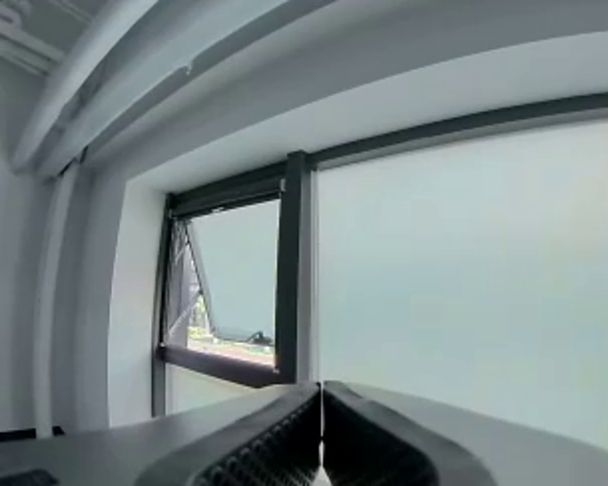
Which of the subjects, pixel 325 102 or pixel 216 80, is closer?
pixel 325 102

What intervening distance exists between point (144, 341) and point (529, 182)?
1.81 meters

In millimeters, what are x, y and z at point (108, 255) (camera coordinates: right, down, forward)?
(-1016, 74, 1432)

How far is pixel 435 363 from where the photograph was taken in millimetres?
856

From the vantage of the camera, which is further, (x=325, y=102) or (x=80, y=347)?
(x=80, y=347)

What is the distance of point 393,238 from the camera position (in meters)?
0.99

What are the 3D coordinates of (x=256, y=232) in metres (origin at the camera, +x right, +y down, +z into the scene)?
(-0.227, -0.051, 1.420)

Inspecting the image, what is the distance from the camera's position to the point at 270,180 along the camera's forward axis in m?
1.25

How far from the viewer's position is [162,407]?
1.44 m

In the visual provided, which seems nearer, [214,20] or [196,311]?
[214,20]

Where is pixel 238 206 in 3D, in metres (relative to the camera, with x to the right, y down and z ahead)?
(-0.302, -0.168, 1.362)

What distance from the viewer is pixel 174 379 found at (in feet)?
4.89

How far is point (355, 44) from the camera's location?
2.548 ft

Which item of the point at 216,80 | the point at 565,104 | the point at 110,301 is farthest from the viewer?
the point at 110,301

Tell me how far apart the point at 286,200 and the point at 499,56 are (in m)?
0.84

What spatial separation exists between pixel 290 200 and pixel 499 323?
831 millimetres

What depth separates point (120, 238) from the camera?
140.3 centimetres

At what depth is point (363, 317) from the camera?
3.310 ft

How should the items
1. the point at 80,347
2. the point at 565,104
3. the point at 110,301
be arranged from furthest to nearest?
1. the point at 80,347
2. the point at 110,301
3. the point at 565,104

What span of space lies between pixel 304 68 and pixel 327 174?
1.382 ft

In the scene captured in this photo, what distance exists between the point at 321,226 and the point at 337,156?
27.3 cm

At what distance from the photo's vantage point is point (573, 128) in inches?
27.65

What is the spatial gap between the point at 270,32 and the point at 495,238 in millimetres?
954
